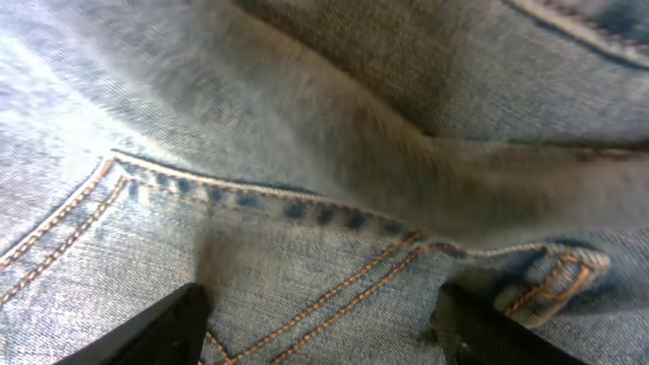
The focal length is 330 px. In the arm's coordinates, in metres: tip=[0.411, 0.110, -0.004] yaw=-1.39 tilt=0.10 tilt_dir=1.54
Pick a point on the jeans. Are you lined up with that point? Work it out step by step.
Jeans: at (444, 113)
Where the gripper would land: (320, 302)
Gap right in the picture ≈ 0.028 m
Gap up in the picture ≈ 0.053 m
Picture right, in the arm's axes = (cos(yaw), sin(yaw)) = (cos(-1.39), sin(-1.39)) = (0.180, -0.984)
Picture up, in the arm's axes = (-sin(yaw), cos(yaw)) = (0.984, 0.180)
Move = gap right · picture right + gap up · picture up = 0.028 · (0.180, -0.984) + 0.053 · (0.984, 0.180) = (0.057, -0.018) m
New position = tip + move = (0.411, 0.110) + (0.057, -0.018) = (0.468, 0.092) m
Distance to move = √(0.057² + (-0.018)²) = 0.060 m
Lined up (within 0.02 m)? 0.060 ≥ 0.02, so no
